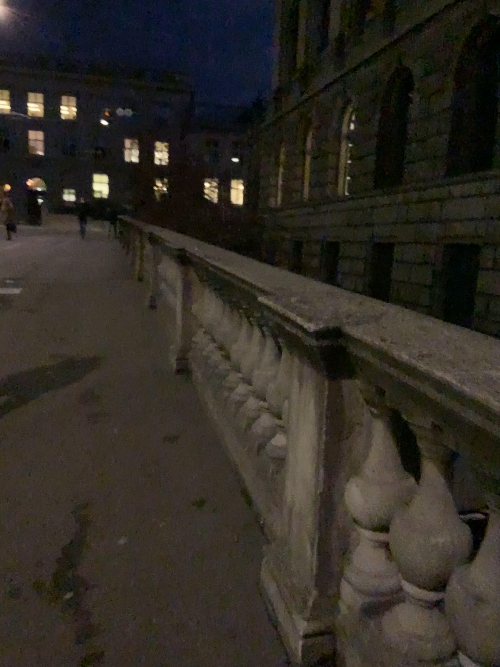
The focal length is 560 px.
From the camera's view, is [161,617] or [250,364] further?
[250,364]

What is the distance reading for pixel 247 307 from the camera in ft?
10.2

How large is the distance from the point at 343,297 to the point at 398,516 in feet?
2.22

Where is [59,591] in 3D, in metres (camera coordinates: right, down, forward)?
(-0.67, 0.94, 1.98)

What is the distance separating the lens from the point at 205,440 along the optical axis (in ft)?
11.0

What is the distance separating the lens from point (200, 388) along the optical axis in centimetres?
395

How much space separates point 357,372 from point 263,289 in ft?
2.14

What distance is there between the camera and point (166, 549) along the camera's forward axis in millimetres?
2234

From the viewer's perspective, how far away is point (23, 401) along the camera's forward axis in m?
3.95

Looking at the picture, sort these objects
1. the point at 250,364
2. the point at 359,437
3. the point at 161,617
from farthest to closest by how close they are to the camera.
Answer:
the point at 250,364 > the point at 161,617 > the point at 359,437

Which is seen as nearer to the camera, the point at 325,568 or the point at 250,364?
the point at 325,568

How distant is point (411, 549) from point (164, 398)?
9.37 feet

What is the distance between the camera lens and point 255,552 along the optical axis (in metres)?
2.24

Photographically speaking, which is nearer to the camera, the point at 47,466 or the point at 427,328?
the point at 427,328

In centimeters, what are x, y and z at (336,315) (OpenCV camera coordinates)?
(25, -3, 158)

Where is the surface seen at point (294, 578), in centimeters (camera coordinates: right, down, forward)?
(15, 81, 179)

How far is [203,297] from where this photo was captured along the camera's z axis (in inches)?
163

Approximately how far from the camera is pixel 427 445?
4.24ft

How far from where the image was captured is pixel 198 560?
7.13 feet

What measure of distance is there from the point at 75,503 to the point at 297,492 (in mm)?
1228

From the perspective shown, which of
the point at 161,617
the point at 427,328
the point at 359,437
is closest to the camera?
the point at 427,328

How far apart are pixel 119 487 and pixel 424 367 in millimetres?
2032

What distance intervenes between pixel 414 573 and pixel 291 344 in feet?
2.46
